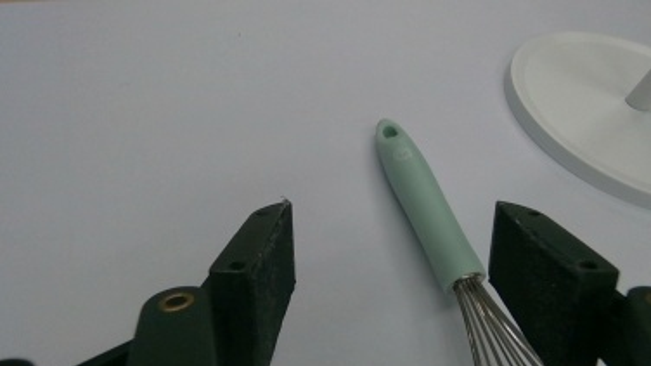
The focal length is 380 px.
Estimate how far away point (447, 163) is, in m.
0.249
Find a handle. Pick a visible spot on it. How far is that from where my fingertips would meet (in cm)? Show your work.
Where the fingertips would meet: pixel (385, 233), depth: about 11.4 cm
Handle: pixel (454, 259), depth: about 17.6 cm
Ahead = object depth - fingertip depth = 17.6 - 11.4 = 6.2 cm
Right of the fingertips: about 3.8 cm
Down from the fingertips: about 1.6 cm
Distance = sqrt(ahead^2 + right^2 + down^2) = sqrt(6.2^2 + 3.8^2 + 1.6^2) = 7.4 cm
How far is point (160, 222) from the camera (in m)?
0.200
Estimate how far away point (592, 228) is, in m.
0.231
